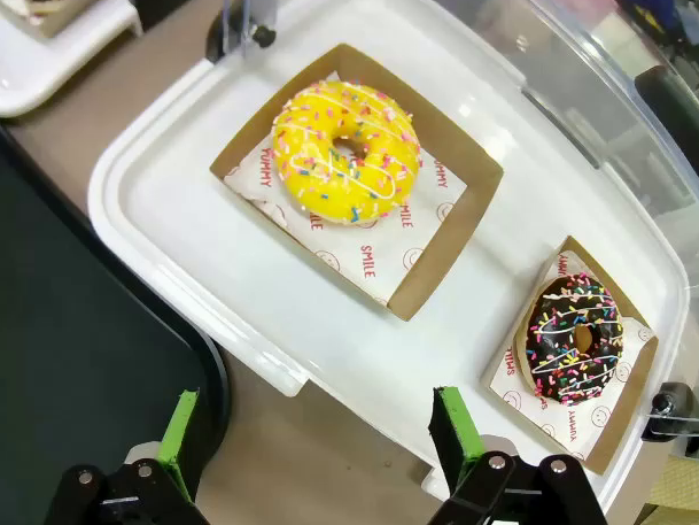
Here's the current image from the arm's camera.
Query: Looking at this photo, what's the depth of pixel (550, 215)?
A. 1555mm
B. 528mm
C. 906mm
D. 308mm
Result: D
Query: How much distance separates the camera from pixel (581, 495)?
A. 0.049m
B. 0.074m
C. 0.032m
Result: B
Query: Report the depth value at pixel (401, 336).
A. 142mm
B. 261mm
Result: B
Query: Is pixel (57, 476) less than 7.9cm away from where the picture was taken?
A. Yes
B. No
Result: B
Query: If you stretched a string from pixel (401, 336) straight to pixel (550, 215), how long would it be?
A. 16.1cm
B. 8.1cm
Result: A
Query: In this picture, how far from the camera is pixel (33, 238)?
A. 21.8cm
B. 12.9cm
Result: A
